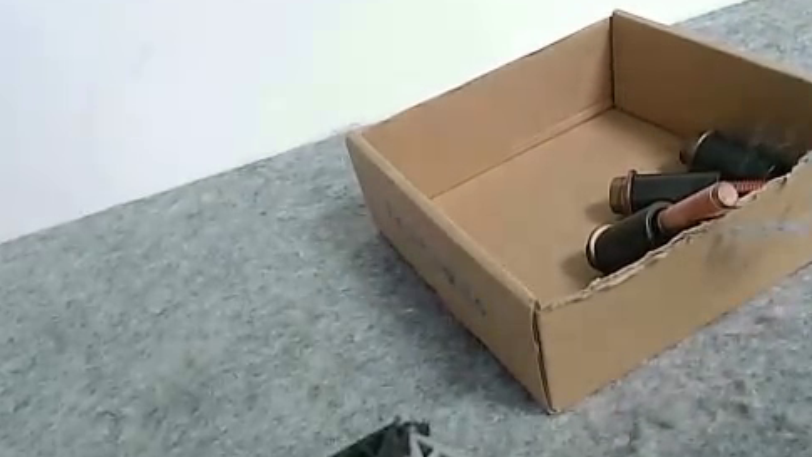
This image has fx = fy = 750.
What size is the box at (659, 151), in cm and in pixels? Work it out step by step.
Physical size ≈ 16.1 cm
Edges: (431, 288), (792, 73)
Size in the image = √((792 - 431)² + (288 - 73)²) = 420 px
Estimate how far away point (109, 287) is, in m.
0.379
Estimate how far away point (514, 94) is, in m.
0.359
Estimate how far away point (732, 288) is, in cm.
26.4
